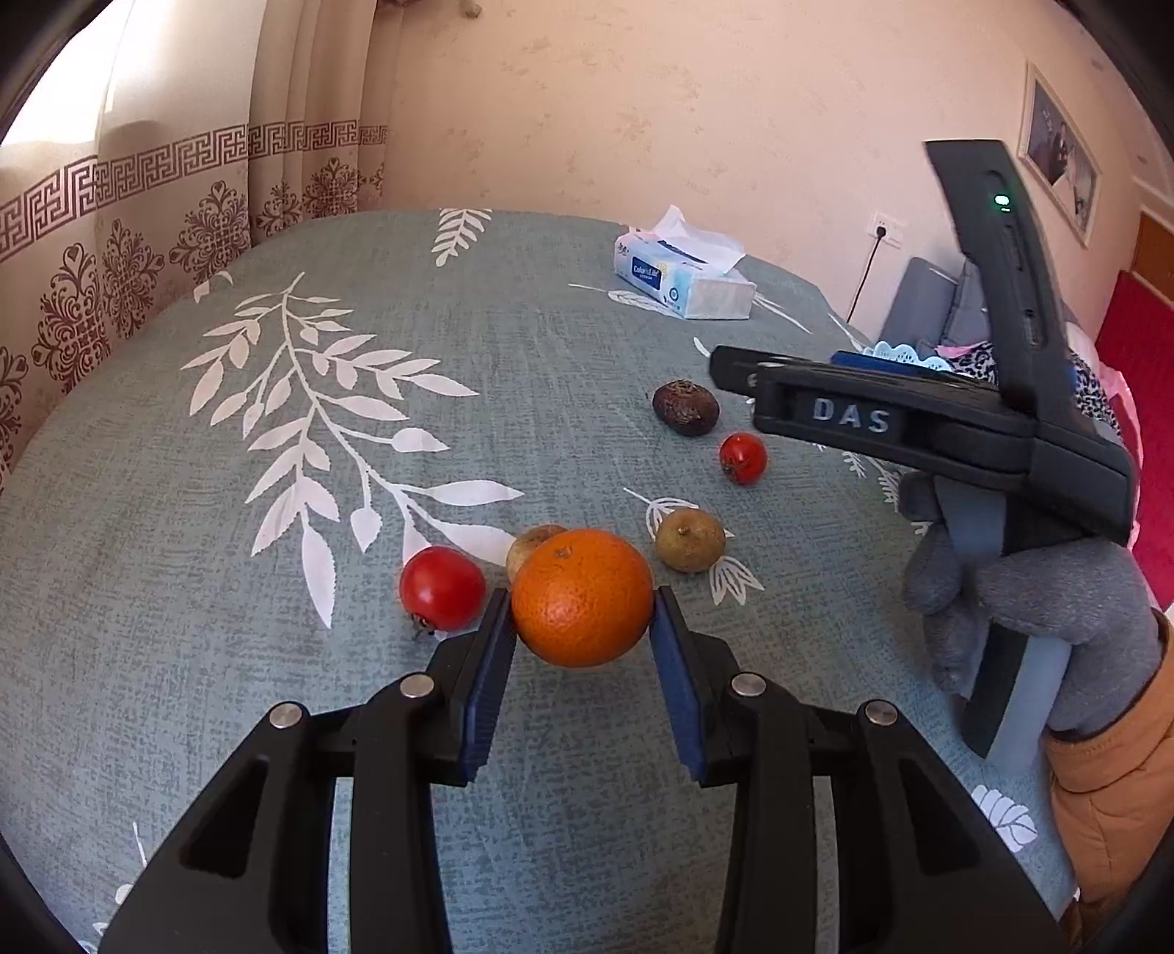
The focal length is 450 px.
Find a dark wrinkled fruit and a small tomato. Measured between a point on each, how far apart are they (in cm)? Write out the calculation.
Dark wrinkled fruit: pixel (686, 408), depth ≈ 24.7 cm
Small tomato: pixel (742, 459), depth ≈ 22.3 cm
Difference in the image plane ≈ 3.8 cm
Depth difference = 24.7 - 22.3 = 2.4 cm
Total distance = sqrt(difference in the image plane^2 + depth difference^2) = sqrt(3.8^2 + 2.4^2) = 4.5 cm
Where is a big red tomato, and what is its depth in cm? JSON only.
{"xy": [442, 589], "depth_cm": 13.5}
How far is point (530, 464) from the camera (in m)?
0.216
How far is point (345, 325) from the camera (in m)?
0.280
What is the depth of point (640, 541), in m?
0.192
